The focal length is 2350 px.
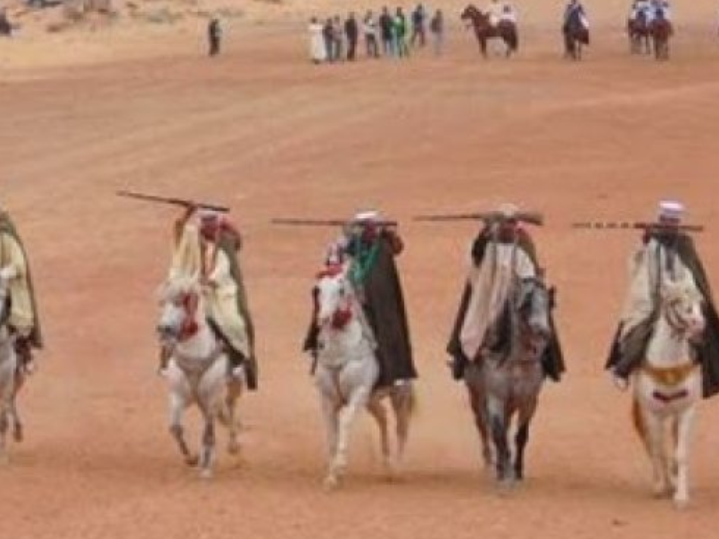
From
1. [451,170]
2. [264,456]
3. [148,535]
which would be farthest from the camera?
[451,170]

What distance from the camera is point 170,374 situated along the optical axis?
17315 millimetres

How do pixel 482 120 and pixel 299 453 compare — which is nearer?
pixel 299 453

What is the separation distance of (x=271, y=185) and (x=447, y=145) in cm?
508

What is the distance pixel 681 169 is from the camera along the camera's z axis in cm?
3478

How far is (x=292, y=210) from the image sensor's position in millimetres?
31684

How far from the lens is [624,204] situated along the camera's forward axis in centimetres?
3157

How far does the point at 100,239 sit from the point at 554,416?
437 inches

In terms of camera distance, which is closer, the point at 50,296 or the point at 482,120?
the point at 50,296

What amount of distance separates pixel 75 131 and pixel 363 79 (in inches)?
428

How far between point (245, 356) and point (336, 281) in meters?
1.16

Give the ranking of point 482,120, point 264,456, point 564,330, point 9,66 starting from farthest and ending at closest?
point 9,66 → point 482,120 → point 564,330 → point 264,456

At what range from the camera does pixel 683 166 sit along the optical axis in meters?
35.1

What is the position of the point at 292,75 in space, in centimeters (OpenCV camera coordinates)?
(-155, -446, 5402)

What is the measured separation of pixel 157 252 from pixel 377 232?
38.0 feet

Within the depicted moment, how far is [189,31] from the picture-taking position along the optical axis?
70960 mm

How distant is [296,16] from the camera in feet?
251

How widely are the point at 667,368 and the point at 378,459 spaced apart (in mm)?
2741

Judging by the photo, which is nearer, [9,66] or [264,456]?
[264,456]

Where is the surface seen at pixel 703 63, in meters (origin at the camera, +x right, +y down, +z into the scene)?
(7.83, -4.69, 53.83)

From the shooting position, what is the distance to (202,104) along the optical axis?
47283 millimetres

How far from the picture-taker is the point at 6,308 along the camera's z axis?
17575 mm

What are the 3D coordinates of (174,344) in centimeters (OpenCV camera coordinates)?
(-135, 55, 1717)
